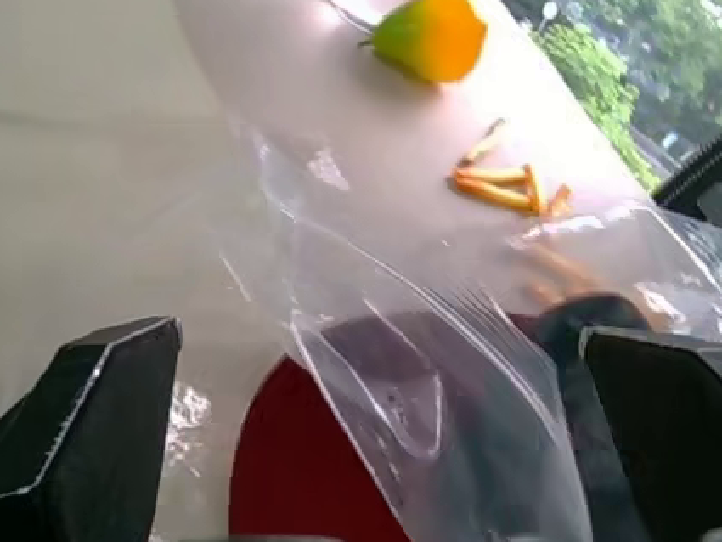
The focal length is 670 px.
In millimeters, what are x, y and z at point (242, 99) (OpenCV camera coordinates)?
(-63, -90, 360)

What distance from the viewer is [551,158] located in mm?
528

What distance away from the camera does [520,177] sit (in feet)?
1.497

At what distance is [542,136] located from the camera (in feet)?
1.815

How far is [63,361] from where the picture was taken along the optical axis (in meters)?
0.074

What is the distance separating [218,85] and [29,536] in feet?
1.080

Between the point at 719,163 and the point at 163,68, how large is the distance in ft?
2.057

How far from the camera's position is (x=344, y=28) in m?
0.500

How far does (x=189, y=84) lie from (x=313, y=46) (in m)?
0.133

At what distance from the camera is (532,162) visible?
503 millimetres

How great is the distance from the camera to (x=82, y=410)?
6.5 centimetres

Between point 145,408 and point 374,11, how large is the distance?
1.504ft

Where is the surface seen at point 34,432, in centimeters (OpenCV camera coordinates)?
(-3.1, 1.5, 6.1)

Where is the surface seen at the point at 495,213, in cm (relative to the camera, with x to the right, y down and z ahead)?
(8.4, -3.6, 42.8)

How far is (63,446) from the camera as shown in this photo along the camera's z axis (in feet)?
0.196

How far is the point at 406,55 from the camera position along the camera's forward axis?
0.473m
